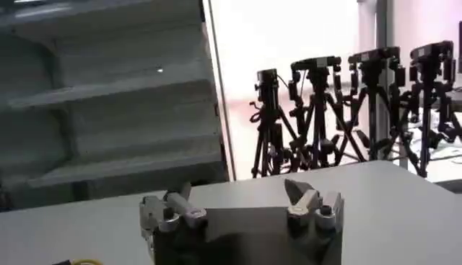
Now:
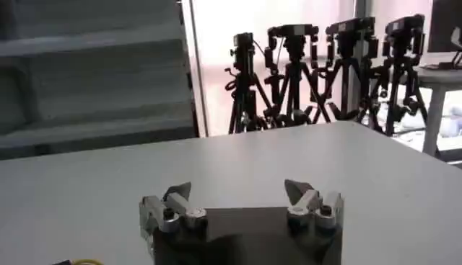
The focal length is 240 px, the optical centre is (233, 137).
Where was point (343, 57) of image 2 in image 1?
[369, 85]
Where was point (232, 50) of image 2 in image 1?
[256, 85]
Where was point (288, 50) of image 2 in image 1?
[311, 81]
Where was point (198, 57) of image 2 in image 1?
[224, 93]
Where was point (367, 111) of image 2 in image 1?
[398, 139]
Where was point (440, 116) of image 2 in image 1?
out of view
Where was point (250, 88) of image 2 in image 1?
[275, 122]
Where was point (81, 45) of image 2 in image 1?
[119, 89]
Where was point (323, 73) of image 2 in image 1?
[348, 102]
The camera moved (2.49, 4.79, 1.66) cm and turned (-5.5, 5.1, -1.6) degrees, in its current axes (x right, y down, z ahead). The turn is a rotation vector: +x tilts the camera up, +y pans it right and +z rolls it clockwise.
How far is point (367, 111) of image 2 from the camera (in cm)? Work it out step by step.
In image 1: (398, 139)
Lens distortion: small
Without the rotation = (398, 139) rotated by (5.5, -5.1, 1.6) degrees = (369, 121)
Shift in y = 121 - 111 = 10 px
Pixels from centre = 121 - 137 = -16 px
Depth = (focal length * move down - pixels from centre * move ahead) / shift = (240 * 4.79 - (-16) * 1.66) / 10 = (1149.6 - (-26.56)) / 10 = 1176.16 / 10 = 117.6 cm
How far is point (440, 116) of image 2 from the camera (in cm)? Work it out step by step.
In image 1: out of view, so can't triangulate
Depth: about 116.6 cm
